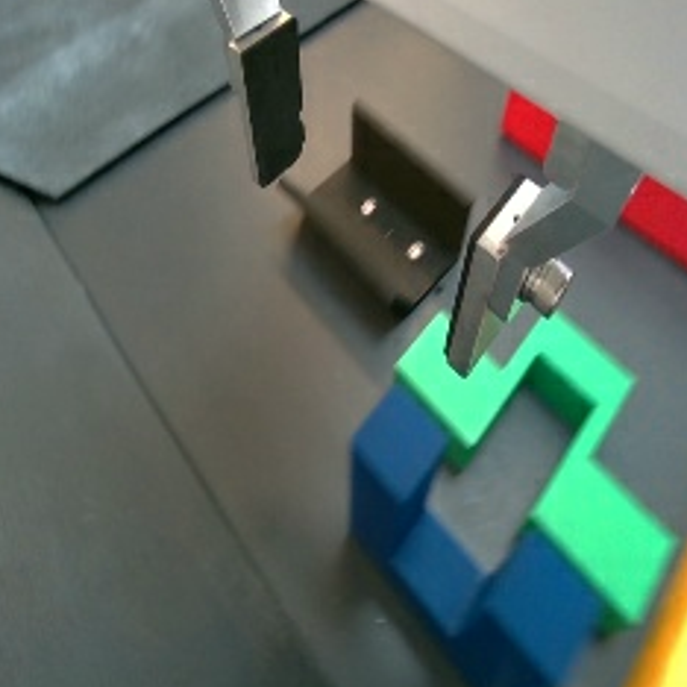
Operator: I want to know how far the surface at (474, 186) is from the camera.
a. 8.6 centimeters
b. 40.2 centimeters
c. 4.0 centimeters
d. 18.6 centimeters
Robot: b
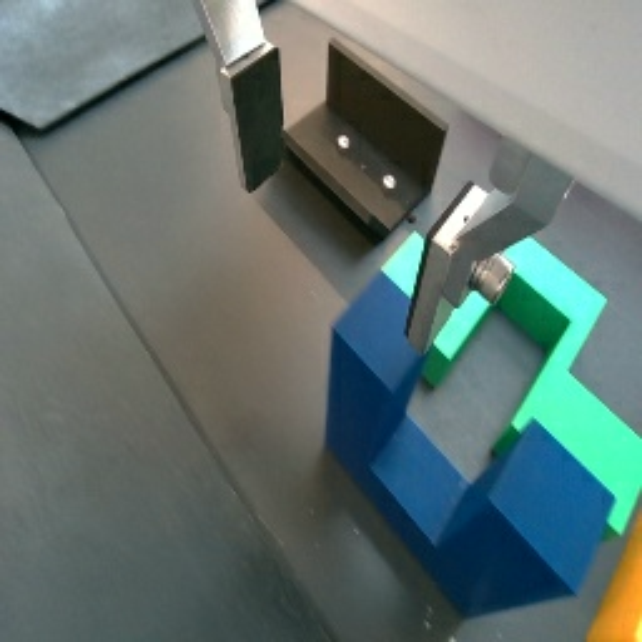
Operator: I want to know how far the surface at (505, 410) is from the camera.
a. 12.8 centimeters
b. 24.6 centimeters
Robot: b
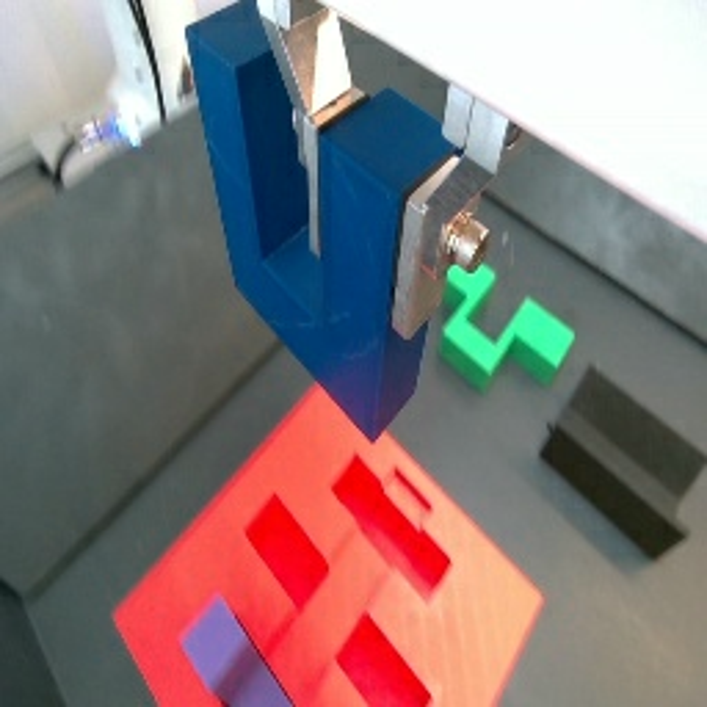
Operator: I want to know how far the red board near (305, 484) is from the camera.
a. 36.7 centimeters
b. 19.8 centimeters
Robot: a
